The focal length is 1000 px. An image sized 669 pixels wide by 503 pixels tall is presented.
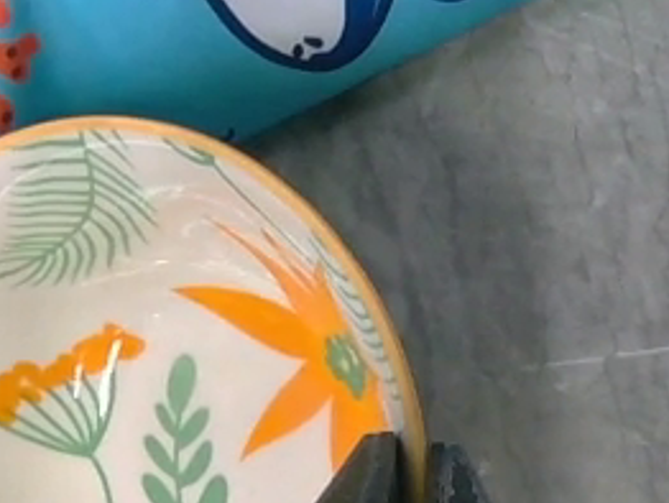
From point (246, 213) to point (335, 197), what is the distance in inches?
1.75

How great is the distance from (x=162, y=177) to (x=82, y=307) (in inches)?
1.29

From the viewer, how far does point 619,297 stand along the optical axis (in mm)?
193

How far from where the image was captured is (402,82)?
209mm

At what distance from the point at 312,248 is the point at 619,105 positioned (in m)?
0.073

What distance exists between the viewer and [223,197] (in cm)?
17.1

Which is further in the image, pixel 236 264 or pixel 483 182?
pixel 483 182

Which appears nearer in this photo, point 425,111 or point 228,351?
point 228,351

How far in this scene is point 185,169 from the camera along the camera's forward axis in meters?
0.171

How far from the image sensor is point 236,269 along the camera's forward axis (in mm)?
182

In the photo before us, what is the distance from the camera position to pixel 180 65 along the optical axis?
19.3 centimetres

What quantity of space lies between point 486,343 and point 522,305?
0.42 inches

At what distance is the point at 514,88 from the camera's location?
20.2 centimetres

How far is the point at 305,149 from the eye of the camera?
0.708ft

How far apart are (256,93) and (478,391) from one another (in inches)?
2.88

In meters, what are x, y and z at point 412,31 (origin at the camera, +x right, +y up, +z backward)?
(0.015, 0.041, -0.193)

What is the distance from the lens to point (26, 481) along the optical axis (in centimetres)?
19.1

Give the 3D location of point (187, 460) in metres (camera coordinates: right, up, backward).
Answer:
(-0.027, -0.039, -0.188)

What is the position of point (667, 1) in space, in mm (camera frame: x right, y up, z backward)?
(65, 49, -193)
